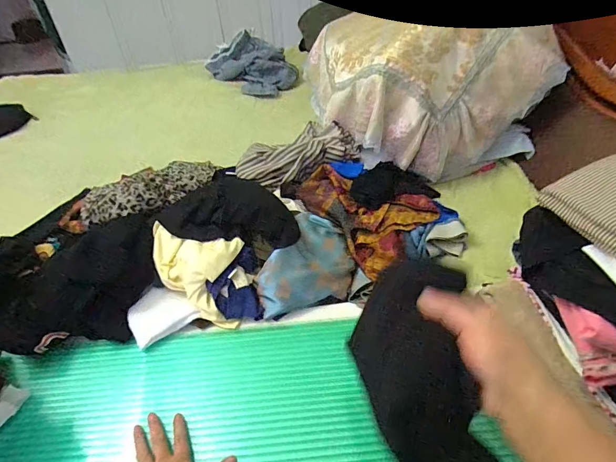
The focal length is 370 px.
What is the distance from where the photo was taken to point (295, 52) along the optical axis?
1811 mm

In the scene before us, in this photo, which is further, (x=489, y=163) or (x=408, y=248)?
(x=489, y=163)

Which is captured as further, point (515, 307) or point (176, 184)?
point (176, 184)

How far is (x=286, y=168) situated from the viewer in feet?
3.04

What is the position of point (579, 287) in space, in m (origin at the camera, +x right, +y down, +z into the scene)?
(0.327, 0.068, 0.446)

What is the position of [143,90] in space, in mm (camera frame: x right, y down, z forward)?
(-712, -609, 1605)

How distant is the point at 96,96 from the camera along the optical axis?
150.1cm

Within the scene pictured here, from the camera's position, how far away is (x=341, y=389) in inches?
22.59

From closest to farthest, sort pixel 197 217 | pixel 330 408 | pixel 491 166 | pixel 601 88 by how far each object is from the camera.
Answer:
pixel 330 408 < pixel 197 217 < pixel 601 88 < pixel 491 166

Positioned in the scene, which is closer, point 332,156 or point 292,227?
point 292,227

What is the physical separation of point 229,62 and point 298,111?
39.7cm

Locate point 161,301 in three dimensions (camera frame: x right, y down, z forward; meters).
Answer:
(-0.277, 0.133, 0.699)

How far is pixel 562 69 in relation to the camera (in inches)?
30.71

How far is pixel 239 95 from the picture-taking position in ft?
5.05

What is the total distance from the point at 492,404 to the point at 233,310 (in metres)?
0.47

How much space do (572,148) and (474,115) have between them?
248 mm

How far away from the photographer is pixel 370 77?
0.82m

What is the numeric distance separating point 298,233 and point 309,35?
3.833ft

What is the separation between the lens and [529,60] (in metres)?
0.79

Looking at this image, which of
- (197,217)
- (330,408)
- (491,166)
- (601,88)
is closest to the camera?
(330,408)

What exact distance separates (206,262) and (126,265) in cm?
23.2

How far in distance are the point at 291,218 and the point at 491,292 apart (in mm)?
402

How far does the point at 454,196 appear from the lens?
97.2 centimetres
